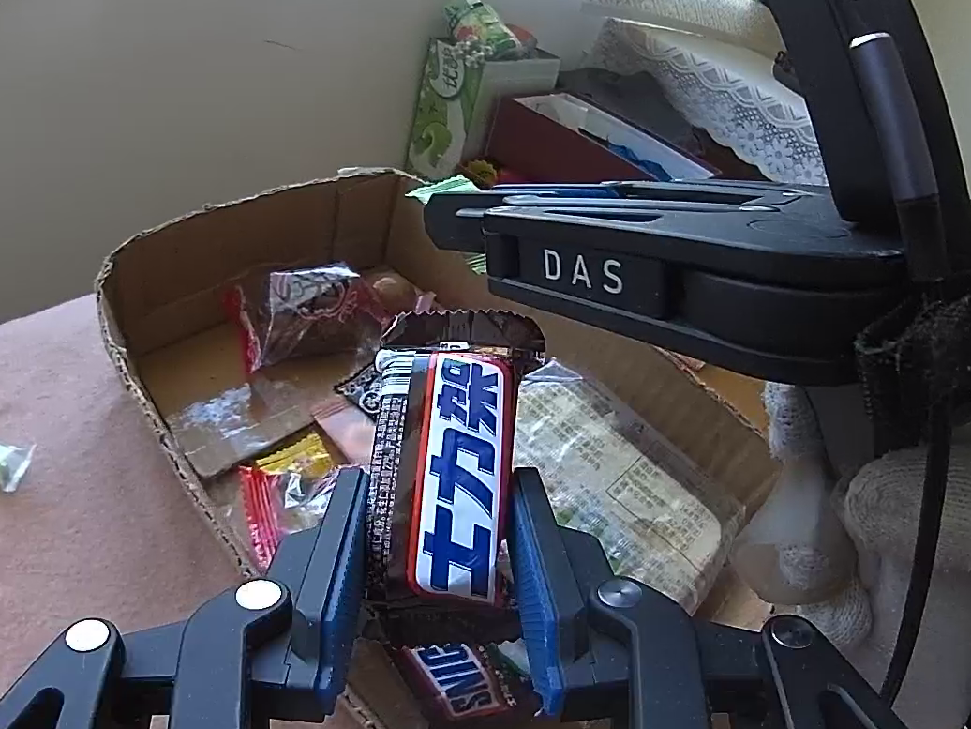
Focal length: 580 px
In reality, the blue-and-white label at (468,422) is 17 mm wide.
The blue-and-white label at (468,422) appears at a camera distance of 117 mm.
